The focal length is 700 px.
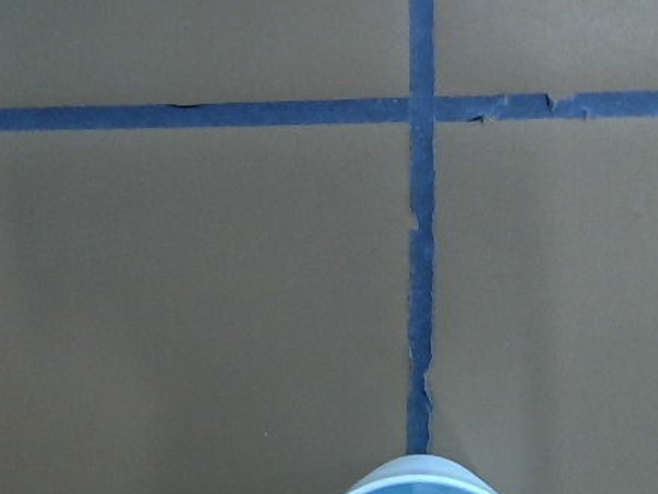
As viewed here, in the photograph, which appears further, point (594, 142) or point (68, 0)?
point (68, 0)

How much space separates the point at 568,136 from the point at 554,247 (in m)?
0.043

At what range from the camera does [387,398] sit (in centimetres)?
26.5

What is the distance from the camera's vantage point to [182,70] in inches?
11.39

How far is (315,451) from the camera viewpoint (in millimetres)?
267

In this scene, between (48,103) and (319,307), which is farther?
(48,103)

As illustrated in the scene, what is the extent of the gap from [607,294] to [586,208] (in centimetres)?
3.3

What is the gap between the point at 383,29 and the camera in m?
0.278

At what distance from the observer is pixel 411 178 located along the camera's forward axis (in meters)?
0.271

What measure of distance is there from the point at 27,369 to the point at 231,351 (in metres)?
0.086

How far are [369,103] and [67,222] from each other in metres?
0.134

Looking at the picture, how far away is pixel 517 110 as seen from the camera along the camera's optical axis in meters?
0.268

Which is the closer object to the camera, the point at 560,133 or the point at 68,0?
the point at 560,133

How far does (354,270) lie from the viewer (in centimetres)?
27.1

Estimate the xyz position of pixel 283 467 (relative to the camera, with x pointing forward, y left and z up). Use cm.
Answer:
(26.8, 1.7, -8.6)

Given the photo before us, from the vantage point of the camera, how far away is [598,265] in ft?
0.846

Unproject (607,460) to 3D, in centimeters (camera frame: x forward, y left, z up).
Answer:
(25.1, -10.2, -7.8)

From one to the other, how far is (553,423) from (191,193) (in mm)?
166

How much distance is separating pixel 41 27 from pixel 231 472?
0.202 meters

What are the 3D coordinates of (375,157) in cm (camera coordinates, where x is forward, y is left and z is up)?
(27.4, -1.8, 3.5)

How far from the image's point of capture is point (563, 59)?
26.7cm
